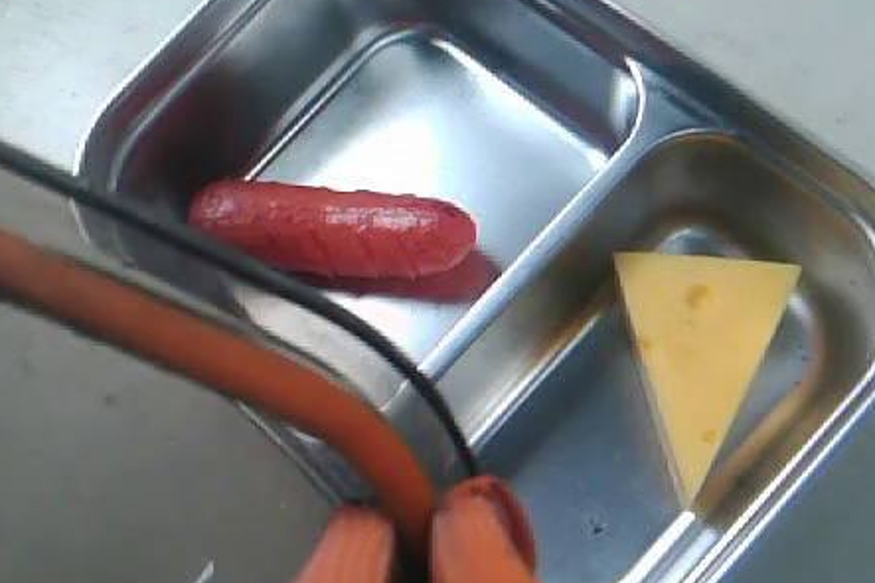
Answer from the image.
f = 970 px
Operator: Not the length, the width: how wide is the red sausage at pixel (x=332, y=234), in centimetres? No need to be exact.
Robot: I'd estimate 3 cm.
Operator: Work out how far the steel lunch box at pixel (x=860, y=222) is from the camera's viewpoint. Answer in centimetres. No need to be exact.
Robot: That's 25 cm.
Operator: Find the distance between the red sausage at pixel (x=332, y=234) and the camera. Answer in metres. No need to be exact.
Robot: The depth is 0.31 m.
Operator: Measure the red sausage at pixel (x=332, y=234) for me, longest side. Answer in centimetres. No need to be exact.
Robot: Around 9 cm, longest side.
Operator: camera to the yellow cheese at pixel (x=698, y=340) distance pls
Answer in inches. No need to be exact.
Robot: I'd estimate 11 in.
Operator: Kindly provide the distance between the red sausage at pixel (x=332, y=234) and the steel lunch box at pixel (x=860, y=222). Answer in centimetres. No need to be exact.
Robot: Roughly 15 cm.
